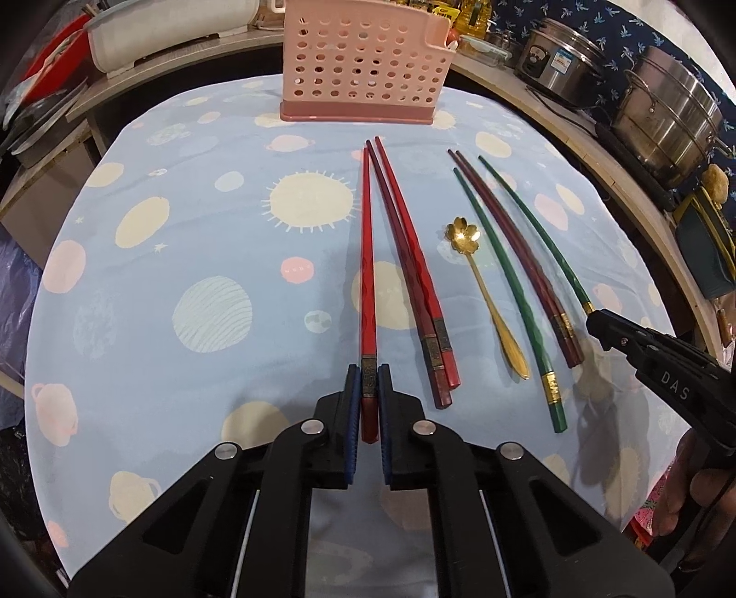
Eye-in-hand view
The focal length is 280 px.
**Question:** Pixel [174, 295] is how far from the camera?
Options: 0.031 m | 0.065 m | 0.140 m
**Answer:** 0.140 m

**Question:** Which lies at a shorter distance from the camera: the green chopstick at [547, 240] or the red chopstick at [366, 257]?
Options: the red chopstick | the green chopstick
**Answer:** the red chopstick

**Question:** Tell me the distance from the viewpoint to the blue planet-print cloth at [183, 257].
Options: 0.086 m | 0.154 m
**Answer:** 0.154 m

**Question:** Give me the depth of the pink perforated holder at [363, 69].
Options: 0.426 m | 0.831 m | 0.112 m | 0.218 m
**Answer:** 0.218 m

**Question:** Depth reading at the gold flower spoon at [505, 336]?
Options: 0.160 m | 0.346 m
**Answer:** 0.160 m

